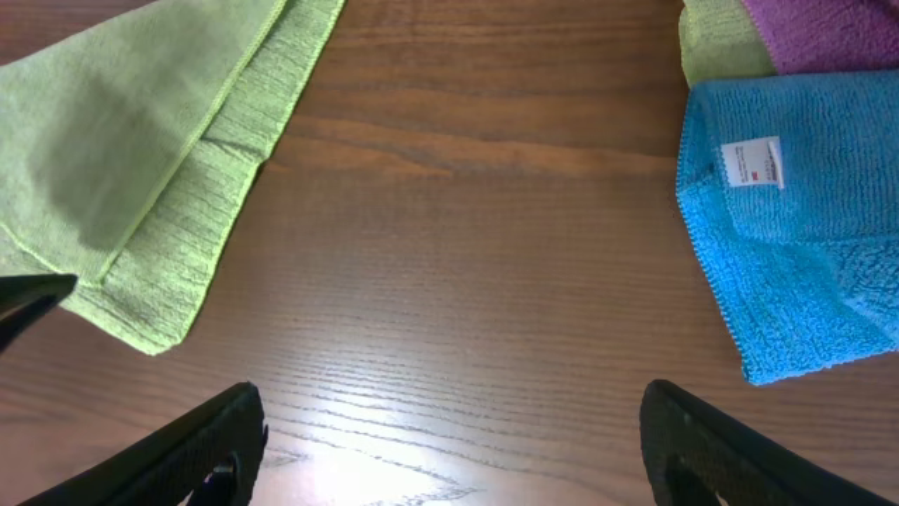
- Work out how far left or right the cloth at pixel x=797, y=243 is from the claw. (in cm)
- right by 16.4 cm
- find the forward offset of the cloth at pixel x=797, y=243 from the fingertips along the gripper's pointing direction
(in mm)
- 123 mm
